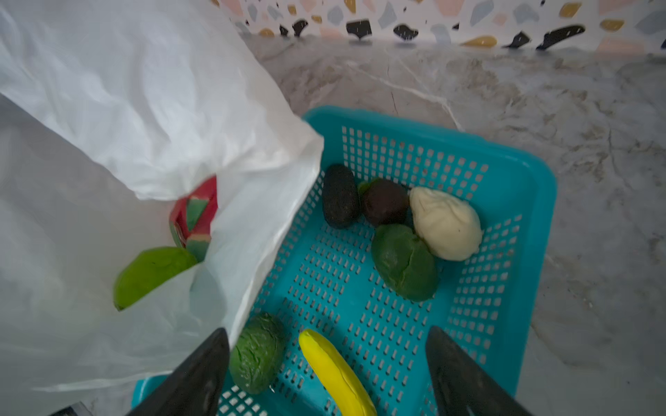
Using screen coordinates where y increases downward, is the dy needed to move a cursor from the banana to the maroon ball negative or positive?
negative
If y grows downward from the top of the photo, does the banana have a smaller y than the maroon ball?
no
